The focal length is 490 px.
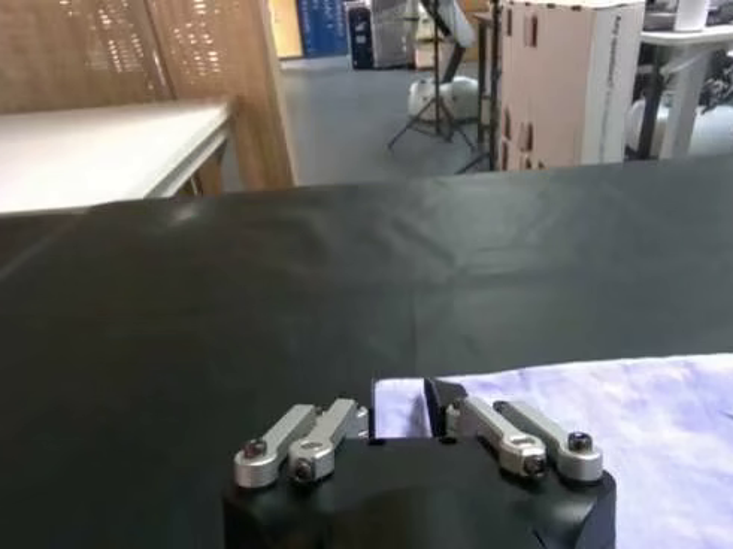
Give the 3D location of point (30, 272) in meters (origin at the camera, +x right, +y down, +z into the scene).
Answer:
(-0.270, -0.002, 0.400)

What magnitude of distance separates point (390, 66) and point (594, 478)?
20.372 ft

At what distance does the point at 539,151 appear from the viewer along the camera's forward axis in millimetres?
1422

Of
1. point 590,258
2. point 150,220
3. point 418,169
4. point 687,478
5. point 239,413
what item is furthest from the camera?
point 418,169

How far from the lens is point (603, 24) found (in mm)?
1026

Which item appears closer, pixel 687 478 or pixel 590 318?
pixel 687 478

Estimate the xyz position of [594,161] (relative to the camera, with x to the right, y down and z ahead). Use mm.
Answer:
(555, -273, 1169)

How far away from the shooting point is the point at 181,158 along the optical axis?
704 millimetres

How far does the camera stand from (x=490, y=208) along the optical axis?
1.371ft

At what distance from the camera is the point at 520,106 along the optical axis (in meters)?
1.55

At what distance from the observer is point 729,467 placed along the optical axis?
19.1 centimetres

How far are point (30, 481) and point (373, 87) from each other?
509.6 centimetres

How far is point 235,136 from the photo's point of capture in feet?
3.36

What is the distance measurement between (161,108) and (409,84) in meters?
4.28

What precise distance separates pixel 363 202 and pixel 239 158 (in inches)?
27.19

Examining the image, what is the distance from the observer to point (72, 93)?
1.18m

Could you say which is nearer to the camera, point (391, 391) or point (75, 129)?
point (391, 391)

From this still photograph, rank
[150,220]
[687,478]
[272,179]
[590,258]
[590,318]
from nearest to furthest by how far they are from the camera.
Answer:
1. [687,478]
2. [590,318]
3. [590,258]
4. [150,220]
5. [272,179]

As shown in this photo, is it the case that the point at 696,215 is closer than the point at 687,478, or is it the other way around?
the point at 687,478

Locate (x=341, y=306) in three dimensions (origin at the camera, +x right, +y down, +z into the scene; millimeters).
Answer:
(-16, 21, 318)

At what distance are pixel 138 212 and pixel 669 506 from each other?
1.562 ft

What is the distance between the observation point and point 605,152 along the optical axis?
1160 millimetres

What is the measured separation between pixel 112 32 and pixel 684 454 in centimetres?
133.7
